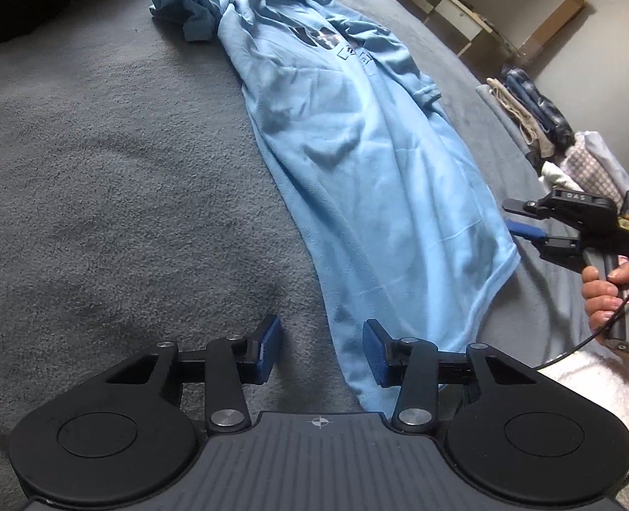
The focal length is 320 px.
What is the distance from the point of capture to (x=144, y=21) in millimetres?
201

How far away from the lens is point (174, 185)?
157mm

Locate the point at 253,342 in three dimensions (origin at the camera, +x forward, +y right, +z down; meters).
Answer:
(0.106, -0.021, 0.030)

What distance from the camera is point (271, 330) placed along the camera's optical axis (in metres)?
0.122

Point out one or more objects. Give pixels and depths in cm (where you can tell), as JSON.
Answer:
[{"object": "grey fleece blanket", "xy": [108, 184], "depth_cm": 13.5}, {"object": "chest", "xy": [320, 42], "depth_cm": 31.0}, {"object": "white fluffy sleeve", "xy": [588, 379]}]

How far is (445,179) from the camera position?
0.281 m

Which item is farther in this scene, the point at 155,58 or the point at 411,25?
the point at 411,25

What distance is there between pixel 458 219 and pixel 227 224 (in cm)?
20.4

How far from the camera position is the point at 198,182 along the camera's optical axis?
0.536ft

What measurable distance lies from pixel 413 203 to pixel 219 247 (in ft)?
0.523

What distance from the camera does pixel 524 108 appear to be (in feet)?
1.807

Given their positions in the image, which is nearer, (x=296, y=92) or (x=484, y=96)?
(x=296, y=92)

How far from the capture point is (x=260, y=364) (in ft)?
0.315

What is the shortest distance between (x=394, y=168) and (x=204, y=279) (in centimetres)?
17.5

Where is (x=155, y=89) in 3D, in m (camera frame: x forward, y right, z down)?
(0.174, -0.108, -0.112)

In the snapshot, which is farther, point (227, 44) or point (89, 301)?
point (227, 44)

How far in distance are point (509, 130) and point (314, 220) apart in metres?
0.657

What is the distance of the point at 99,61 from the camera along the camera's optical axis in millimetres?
160
